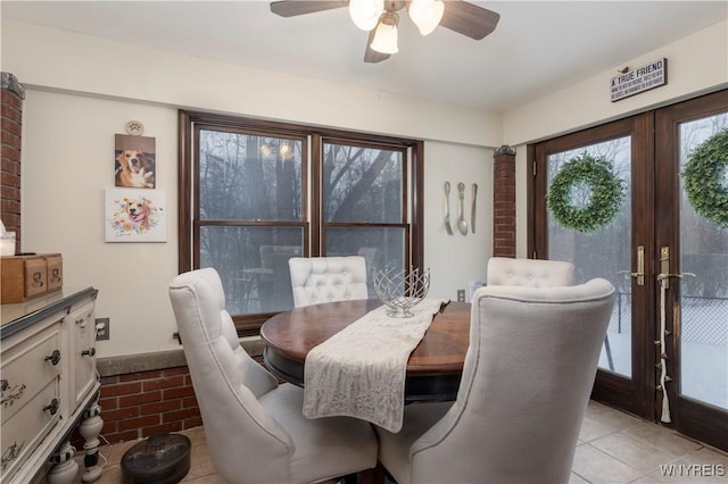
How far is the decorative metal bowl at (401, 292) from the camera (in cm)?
200.8
